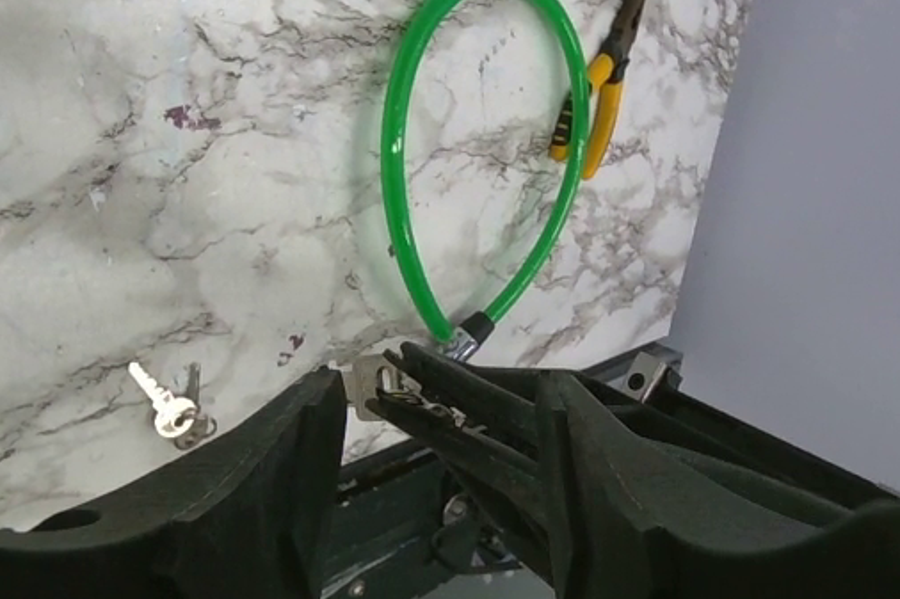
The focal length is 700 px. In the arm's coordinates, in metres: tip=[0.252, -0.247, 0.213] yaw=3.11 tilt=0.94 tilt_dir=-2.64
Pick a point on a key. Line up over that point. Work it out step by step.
Key: at (175, 411)
Where the gripper would land: (57, 204)
Gap right in the picture ≈ 0.027 m
Gap up in the picture ≈ -0.109 m
Picture right, in the arm's axes = (cos(yaw), sin(yaw)) = (cos(3.11), sin(3.11)) = (-1.000, 0.032)
Picture up, in the arm's axes = (-sin(yaw), cos(yaw)) = (-0.032, -1.000)
Move = gap right × picture right + gap up × picture up = 0.027 × (-1.000, 0.032) + (-0.109) × (-0.032, -1.000) = (-0.024, 0.110) m
Goal = tip + move = (0.252, -0.247) + (-0.024, 0.110) = (0.228, -0.137) m
Length of the move = √((-0.024)² + 0.110²) = 0.113 m
Already lined up (within 0.02 m)? 0.113 ≥ 0.02, so no
